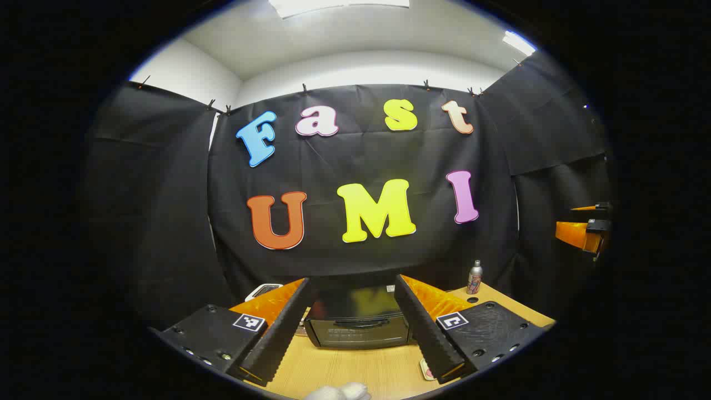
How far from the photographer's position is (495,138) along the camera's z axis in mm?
734

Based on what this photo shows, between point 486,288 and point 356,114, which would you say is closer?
point 486,288

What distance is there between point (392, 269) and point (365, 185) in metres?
0.440

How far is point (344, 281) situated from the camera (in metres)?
0.708

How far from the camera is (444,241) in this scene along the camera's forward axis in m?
0.726

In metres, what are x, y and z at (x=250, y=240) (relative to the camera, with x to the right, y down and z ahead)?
(-0.482, 0.194, 0.719)

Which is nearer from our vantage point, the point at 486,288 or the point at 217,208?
the point at 486,288

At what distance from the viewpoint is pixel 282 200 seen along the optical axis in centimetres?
76.3

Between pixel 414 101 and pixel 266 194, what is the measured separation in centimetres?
98.6

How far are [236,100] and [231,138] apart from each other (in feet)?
1.450

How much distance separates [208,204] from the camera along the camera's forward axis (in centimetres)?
66.4

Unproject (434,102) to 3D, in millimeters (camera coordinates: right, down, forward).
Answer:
(495, -703, 833)

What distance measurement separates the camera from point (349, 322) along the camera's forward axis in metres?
0.331

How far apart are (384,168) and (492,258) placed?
818 mm

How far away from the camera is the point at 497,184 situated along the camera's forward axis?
745 mm

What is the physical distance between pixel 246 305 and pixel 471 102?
4.525 feet

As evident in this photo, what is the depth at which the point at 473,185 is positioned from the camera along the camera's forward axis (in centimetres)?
75.8

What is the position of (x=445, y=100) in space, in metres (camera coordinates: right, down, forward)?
(0.578, -0.741, 0.826)

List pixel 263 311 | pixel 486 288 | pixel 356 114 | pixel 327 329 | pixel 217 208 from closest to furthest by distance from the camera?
1. pixel 263 311
2. pixel 327 329
3. pixel 486 288
4. pixel 217 208
5. pixel 356 114

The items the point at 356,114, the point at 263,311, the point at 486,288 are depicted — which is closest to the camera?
the point at 263,311

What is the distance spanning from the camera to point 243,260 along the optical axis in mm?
699

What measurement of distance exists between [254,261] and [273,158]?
22.61 inches

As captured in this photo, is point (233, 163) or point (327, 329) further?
point (233, 163)
